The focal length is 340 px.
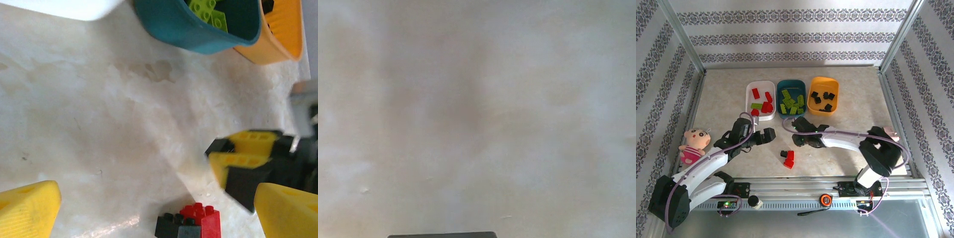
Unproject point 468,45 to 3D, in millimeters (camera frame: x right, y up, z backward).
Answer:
(-3, 25, -118)

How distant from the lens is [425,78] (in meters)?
0.117

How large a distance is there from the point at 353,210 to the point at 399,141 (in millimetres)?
29

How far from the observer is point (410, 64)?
0.385 feet

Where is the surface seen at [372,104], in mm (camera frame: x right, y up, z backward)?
(-37, 5, -116)

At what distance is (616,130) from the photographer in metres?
0.116

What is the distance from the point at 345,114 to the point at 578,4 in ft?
0.290

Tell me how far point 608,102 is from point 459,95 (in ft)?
0.162

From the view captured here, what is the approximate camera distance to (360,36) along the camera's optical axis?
11.8 cm

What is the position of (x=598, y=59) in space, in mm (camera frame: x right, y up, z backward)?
(40, 20, -118)

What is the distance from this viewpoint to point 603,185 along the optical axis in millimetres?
114

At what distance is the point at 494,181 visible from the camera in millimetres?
114

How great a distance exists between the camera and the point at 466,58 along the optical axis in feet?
0.386

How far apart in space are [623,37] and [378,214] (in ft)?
0.335

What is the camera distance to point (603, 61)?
0.388 ft

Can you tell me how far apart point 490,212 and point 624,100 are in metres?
0.058

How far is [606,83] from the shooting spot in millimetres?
118

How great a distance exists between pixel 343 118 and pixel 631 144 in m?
0.098
